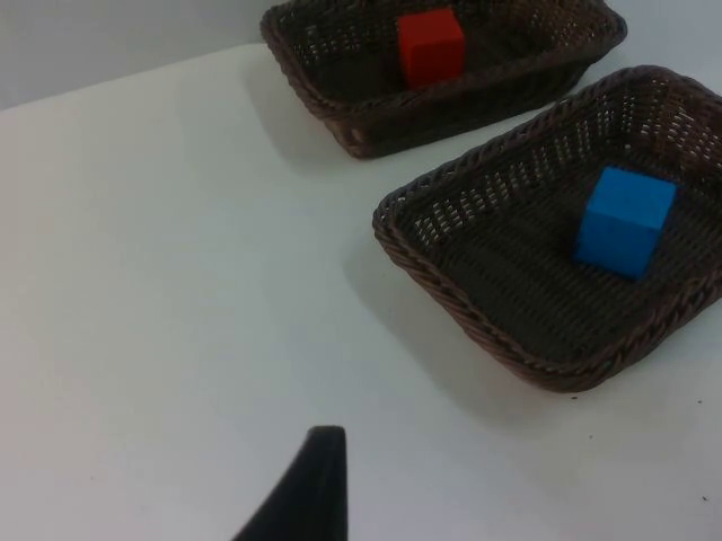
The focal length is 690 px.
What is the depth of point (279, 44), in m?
0.604
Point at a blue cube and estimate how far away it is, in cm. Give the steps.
Pixel: (624, 222)
Opposite edges: (606, 269), (640, 174)
Apparent span = √((640 - 606)² + (269 - 174)²) = 101 px
Actual span ≈ 6.9 cm
Depth = focal length × actual span / apparent span = 690 × 6.9 / 101 = 47.1 cm
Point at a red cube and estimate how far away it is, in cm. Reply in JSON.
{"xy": [430, 46], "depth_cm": 60.1}
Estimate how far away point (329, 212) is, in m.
0.570
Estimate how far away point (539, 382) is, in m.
0.388
